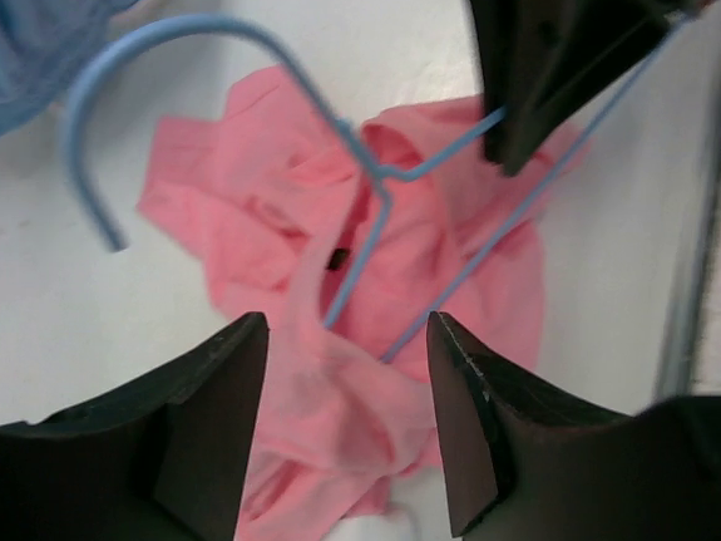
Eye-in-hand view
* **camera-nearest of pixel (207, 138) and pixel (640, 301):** Pixel (640, 301)
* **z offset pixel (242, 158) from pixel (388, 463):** 3.0in
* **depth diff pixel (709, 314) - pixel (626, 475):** 9.8in
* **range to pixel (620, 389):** 11.9in
